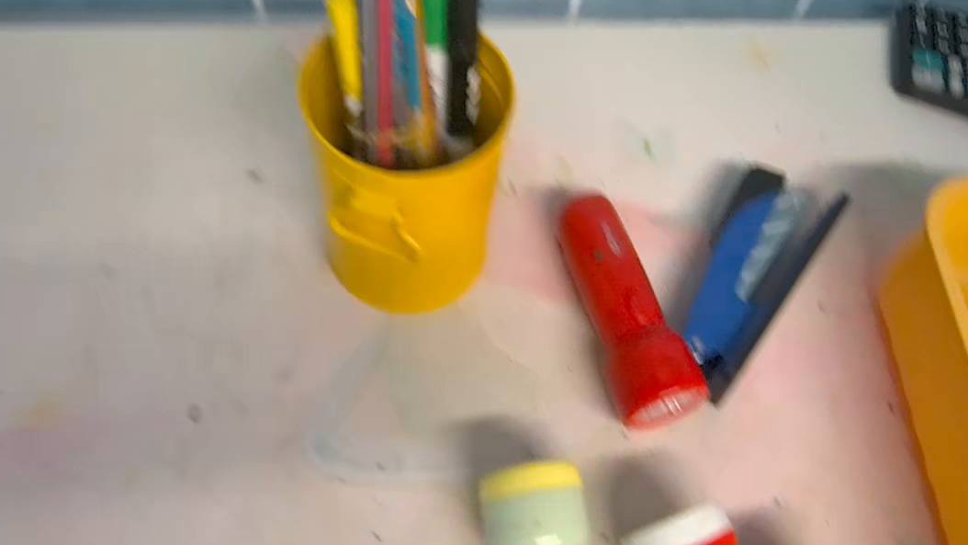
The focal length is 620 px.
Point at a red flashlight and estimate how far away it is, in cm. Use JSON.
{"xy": [656, 379], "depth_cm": 29.7}
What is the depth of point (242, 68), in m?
0.415
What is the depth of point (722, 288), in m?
0.346
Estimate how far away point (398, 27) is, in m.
0.256
